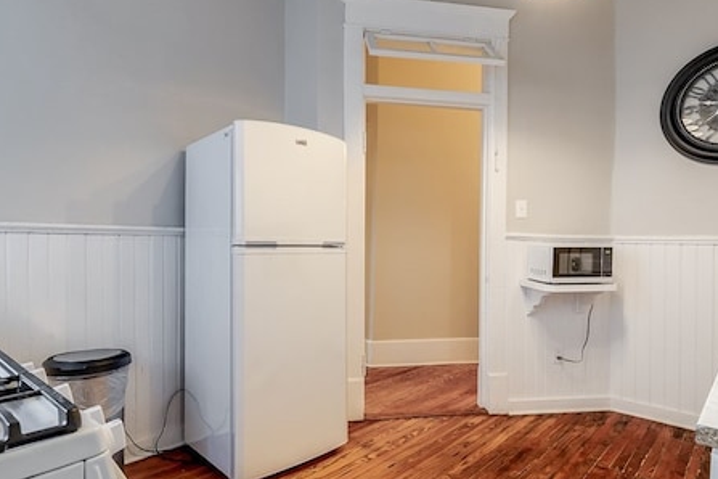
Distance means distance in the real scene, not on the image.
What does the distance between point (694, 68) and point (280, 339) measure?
8.83 feet

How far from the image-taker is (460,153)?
4107 mm

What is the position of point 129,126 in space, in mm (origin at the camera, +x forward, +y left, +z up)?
(2289, 1069, 529)

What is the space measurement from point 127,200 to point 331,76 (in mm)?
1243

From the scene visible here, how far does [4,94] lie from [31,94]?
93 mm

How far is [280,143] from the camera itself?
2.07m

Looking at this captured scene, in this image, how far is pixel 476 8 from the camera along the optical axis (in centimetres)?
279

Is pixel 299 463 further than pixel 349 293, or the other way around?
pixel 349 293

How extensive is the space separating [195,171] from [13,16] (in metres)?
0.89

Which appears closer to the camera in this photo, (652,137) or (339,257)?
(339,257)

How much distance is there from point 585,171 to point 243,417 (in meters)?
2.41

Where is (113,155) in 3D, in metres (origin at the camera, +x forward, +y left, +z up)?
(2.25, 1.12, 0.39)

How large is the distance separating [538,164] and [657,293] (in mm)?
1034

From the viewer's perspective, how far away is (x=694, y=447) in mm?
2367

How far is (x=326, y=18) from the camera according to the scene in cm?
268

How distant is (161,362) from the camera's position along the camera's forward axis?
2.39 meters

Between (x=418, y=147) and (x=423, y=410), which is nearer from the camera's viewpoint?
(x=423, y=410)

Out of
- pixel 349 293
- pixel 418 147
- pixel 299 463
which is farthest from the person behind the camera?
pixel 418 147

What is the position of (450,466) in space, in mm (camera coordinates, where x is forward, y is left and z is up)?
(2212, -432, -1064)

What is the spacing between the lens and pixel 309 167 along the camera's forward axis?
7.14ft

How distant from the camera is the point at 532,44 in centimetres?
289

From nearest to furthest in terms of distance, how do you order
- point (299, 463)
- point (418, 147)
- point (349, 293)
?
point (299, 463)
point (349, 293)
point (418, 147)

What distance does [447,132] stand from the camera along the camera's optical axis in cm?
407
